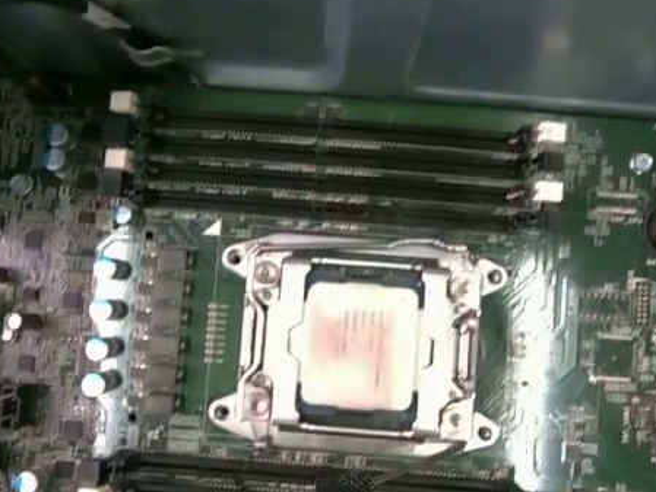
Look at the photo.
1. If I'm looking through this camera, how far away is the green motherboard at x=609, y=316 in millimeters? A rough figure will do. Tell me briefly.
Roughly 211 millimetres from the viewpoint.
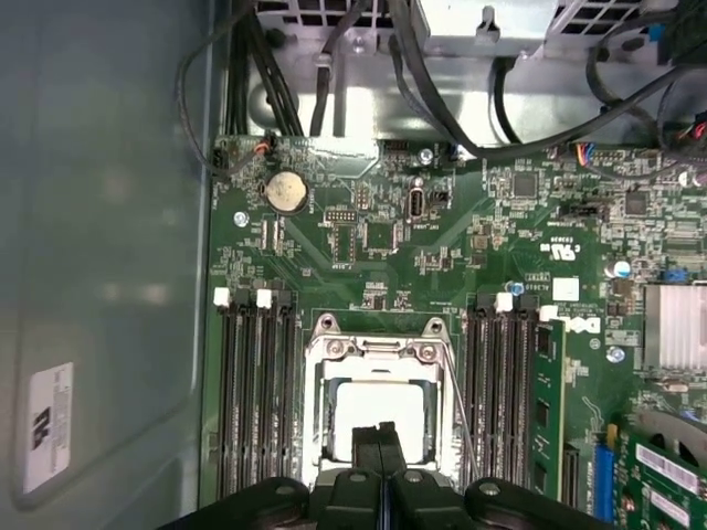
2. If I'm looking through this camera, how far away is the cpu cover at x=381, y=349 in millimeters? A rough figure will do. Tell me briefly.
Roughly 218 millimetres from the viewpoint.
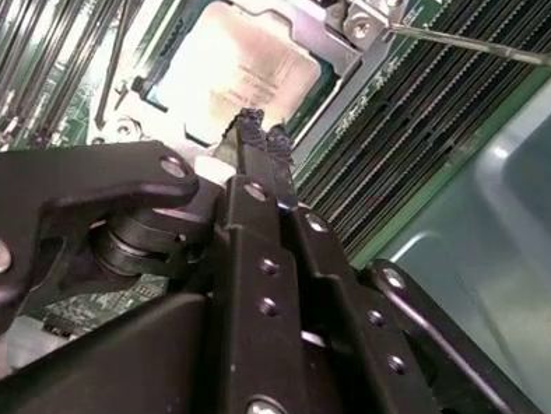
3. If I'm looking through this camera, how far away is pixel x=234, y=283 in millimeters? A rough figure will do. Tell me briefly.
Roughly 84 millimetres from the viewpoint.
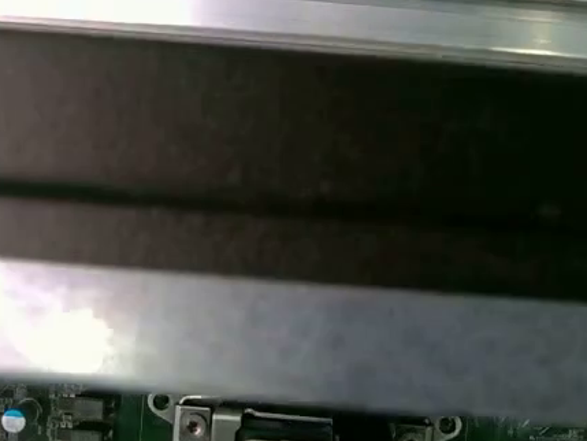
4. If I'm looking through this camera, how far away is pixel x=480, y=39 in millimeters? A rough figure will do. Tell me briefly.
Roughly 202 millimetres from the viewpoint.
